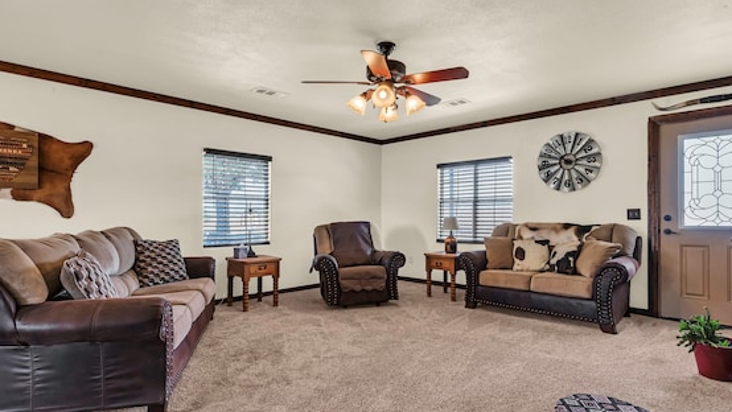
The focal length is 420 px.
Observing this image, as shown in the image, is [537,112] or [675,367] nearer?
[675,367]

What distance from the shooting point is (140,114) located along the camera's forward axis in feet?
14.7

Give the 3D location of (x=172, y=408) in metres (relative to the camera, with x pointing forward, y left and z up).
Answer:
(2.32, 1.06, -1.11)

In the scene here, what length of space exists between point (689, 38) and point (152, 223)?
5057 millimetres

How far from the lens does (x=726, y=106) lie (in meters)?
3.81

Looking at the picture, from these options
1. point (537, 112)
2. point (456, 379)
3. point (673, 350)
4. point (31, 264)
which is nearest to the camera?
point (31, 264)

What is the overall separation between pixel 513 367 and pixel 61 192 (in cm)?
417

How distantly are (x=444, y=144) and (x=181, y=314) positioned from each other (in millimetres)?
4562

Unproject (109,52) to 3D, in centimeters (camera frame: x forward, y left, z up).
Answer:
(343, 204, 122)

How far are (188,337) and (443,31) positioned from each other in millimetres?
2735

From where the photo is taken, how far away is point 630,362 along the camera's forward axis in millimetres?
2937

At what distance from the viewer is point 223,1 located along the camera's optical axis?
101 inches

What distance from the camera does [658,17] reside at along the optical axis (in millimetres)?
2668

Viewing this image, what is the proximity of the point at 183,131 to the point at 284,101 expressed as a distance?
3.93 feet

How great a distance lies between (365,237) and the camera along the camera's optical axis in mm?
5393

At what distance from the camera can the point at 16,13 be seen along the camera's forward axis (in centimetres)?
280

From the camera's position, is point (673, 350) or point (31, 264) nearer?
point (31, 264)

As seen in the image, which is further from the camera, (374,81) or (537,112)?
(537,112)

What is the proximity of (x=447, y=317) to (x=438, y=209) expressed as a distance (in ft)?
7.81

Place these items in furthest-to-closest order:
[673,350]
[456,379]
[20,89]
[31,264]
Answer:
[20,89] → [673,350] → [456,379] → [31,264]

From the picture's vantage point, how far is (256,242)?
5.47 m

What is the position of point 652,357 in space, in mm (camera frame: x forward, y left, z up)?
(3042, -2141, -1132)

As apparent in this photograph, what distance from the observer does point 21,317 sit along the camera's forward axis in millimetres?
2038
